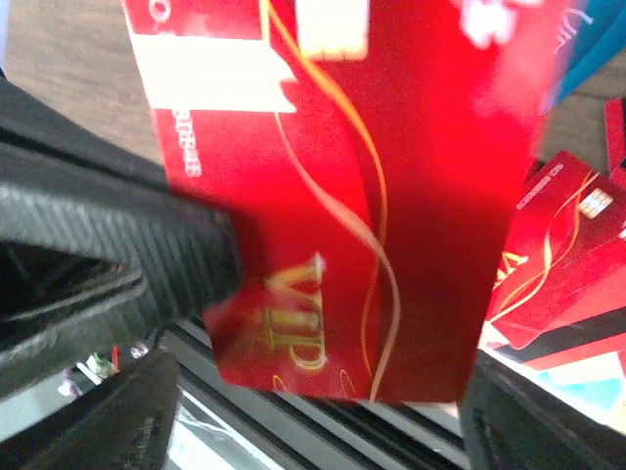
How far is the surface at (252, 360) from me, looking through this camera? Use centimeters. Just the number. 8.0
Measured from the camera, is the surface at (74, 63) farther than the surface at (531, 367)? yes
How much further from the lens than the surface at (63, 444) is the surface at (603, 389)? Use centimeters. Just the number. 12.1
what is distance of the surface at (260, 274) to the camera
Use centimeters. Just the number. 6.7
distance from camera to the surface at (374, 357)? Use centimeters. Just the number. 7.5
